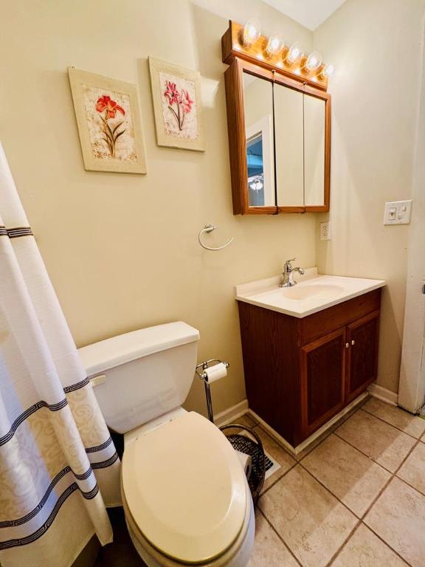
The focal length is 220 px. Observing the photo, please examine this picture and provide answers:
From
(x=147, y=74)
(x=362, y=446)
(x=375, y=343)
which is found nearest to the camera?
(x=147, y=74)

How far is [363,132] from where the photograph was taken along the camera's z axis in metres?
1.29

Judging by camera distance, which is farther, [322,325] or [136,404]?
[322,325]

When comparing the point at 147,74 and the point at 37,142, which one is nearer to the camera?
the point at 37,142

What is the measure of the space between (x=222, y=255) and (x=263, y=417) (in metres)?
1.00

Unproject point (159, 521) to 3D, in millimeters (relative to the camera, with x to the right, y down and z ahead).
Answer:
(-134, 604, 564)

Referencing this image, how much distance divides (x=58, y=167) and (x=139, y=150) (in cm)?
32

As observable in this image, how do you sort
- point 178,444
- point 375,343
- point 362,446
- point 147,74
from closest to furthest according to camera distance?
point 178,444, point 147,74, point 362,446, point 375,343

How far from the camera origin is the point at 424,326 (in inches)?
48.0

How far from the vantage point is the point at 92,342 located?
94 cm

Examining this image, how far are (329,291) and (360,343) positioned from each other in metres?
0.34

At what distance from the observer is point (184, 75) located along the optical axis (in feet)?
3.28

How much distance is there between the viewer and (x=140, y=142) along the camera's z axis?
0.95m

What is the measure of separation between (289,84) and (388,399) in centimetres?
199

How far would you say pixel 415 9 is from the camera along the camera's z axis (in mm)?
1036

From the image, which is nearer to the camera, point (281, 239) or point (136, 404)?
point (136, 404)

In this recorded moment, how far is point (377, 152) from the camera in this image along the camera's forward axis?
1262 millimetres

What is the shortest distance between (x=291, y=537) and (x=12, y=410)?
1.08 metres

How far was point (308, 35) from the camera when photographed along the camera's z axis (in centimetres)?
138

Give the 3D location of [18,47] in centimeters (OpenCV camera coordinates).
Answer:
(-64, -77, 73)

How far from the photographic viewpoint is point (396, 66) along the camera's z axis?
112cm

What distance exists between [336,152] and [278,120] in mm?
463

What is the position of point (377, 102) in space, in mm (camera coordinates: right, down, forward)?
(900, -989, 1214)
